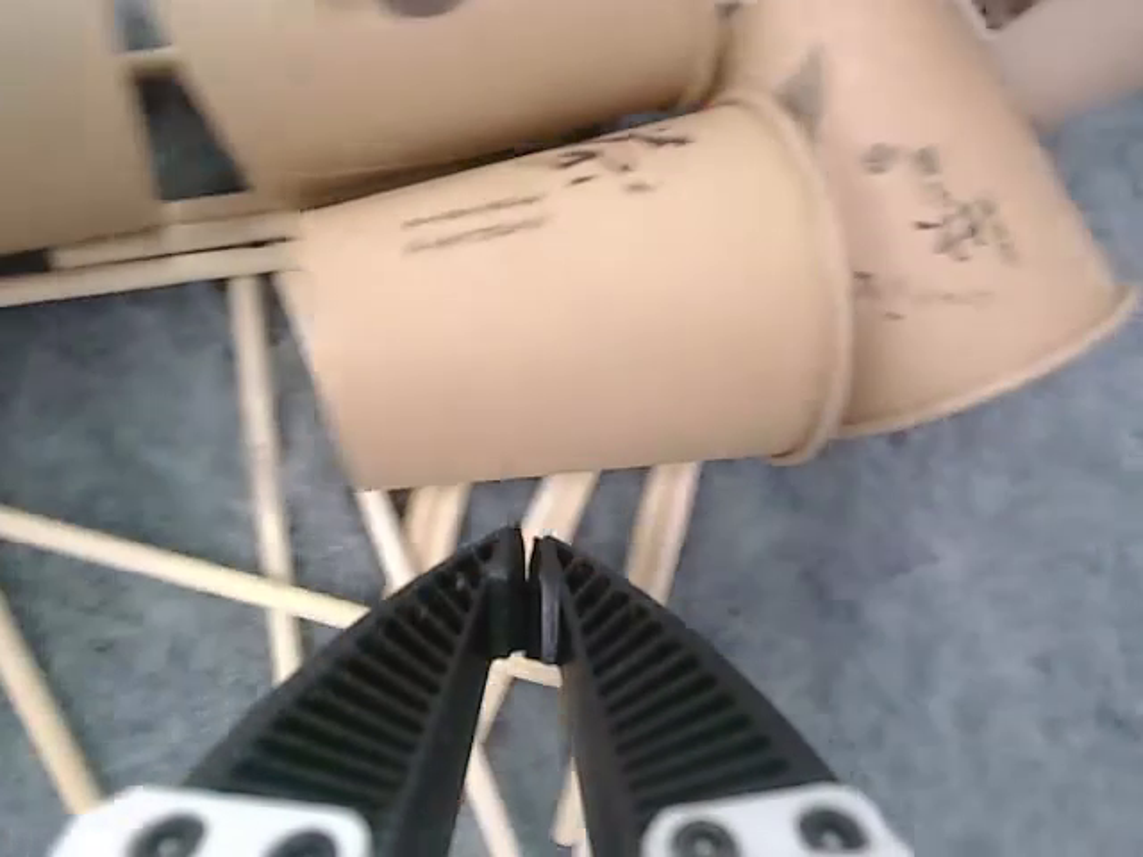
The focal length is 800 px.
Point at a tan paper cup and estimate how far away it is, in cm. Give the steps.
Location: (625, 299)
Edge pixels: (321, 394), (844, 260)
Span in pixels = √((844 - 321)² + (394 - 260)²) = 540 px
Real span ≈ 8.8 cm
Depth = focal length × real span / span in pixels = 800 × 8.8 / 540 = 13.0 cm
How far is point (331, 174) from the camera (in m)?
0.152
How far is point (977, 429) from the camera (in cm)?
23.5
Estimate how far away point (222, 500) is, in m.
0.173
